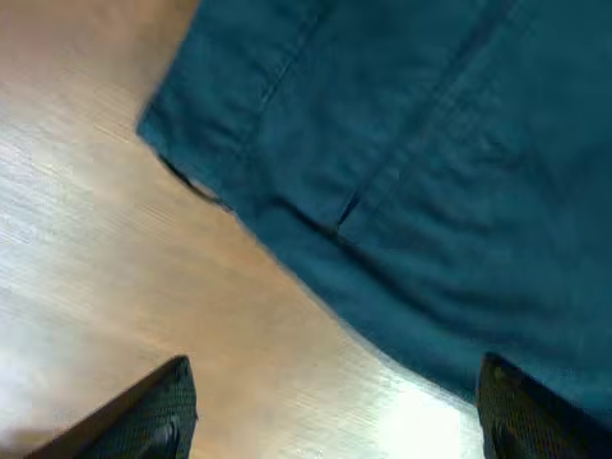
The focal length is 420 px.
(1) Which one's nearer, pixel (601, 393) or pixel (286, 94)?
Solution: pixel (286, 94)
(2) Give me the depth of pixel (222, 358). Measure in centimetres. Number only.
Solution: 24.1
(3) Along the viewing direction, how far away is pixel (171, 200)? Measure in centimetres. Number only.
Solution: 21.2
